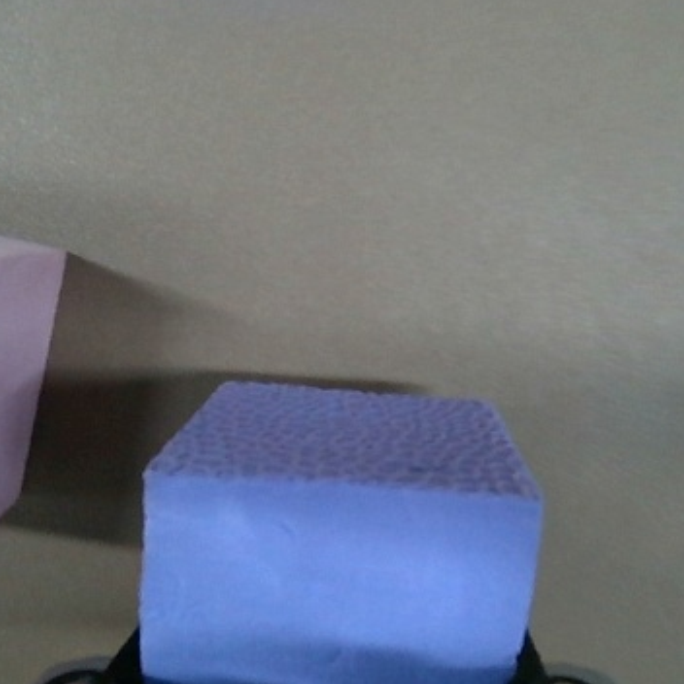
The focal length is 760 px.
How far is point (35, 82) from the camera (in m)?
0.166
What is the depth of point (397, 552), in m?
0.113
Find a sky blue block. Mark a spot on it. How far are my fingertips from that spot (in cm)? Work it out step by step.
Where the fingertips would meet: at (339, 643), depth ≈ 16.4 cm
Sky blue block: at (344, 539), depth ≈ 11.3 cm
Ahead = object depth - fingertip depth = 11.3 - 16.4 = -5.1 cm
Right of the fingertips ≈ 0.4 cm
Down from the fingertips ≈ -3.5 cm
Total distance = √(ahead² + right² + down²) = √((-5.1)² + 0.4² + (-3.5)²) = 6.2 cm
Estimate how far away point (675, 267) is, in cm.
19.3
